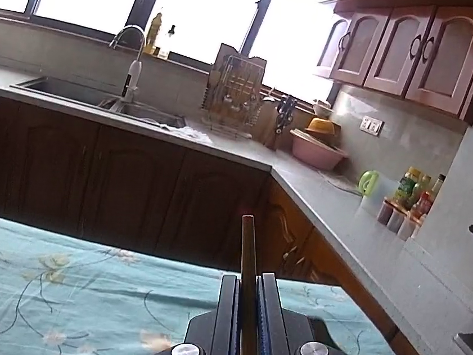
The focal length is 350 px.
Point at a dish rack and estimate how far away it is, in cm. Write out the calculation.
Location: (232, 99)
Endpoints: (207, 82), (261, 99)
Apparent size = √((261 − 207)² + (99 − 82)²) = 57 px
Physical size ≈ 28.3 cm
Depth = focal length × physical size ÷ apparent size = 350 × 28.3 ÷ 57 = 173.8 cm
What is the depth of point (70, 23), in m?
1.588
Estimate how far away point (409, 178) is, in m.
1.369
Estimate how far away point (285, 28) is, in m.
1.944
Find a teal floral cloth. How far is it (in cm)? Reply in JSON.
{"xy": [16, 307], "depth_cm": 35.0}
